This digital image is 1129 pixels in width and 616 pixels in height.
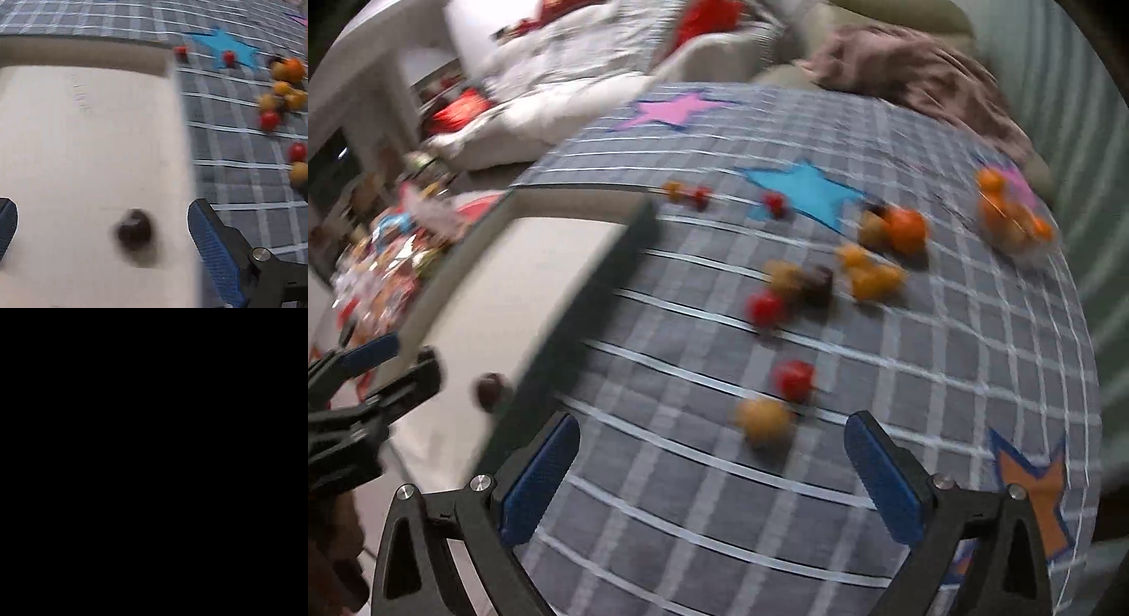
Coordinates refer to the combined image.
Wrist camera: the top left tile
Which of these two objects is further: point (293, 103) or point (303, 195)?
point (293, 103)

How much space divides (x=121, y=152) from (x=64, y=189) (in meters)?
0.057

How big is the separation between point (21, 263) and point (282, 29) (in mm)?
603

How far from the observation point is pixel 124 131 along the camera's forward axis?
227mm

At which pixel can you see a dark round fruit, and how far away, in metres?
(135, 233), 0.160 metres

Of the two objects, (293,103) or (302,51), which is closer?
(293,103)

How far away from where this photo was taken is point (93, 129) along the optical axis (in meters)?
0.221

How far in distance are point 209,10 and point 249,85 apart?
0.213m

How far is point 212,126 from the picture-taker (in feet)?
0.841

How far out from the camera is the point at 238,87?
303 mm

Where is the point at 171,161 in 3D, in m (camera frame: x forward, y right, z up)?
(0.220, 0.015, -0.006)

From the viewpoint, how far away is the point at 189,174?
0.187 m

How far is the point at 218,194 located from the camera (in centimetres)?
21.5

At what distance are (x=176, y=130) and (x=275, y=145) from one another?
0.118 meters

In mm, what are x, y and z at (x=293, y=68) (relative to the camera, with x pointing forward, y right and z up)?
(324, 211, 116)

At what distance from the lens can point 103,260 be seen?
0.163 metres

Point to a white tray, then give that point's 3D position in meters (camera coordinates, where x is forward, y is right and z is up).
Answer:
[79, 139], at (0.212, -0.063, 0.012)

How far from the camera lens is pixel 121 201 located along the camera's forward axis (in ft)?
0.625

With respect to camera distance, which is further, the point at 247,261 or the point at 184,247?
the point at 184,247
